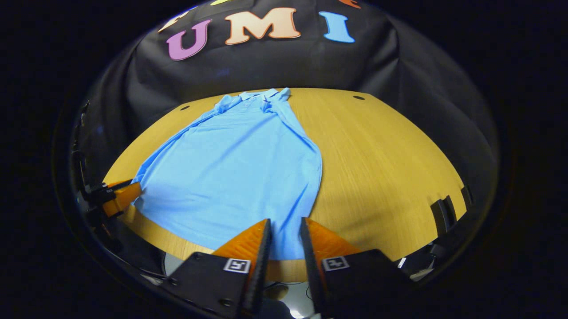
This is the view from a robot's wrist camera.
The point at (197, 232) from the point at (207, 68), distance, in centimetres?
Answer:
~78.7 cm
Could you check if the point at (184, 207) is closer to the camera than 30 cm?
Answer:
yes
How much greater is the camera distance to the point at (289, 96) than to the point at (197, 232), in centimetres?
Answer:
~36.2 cm
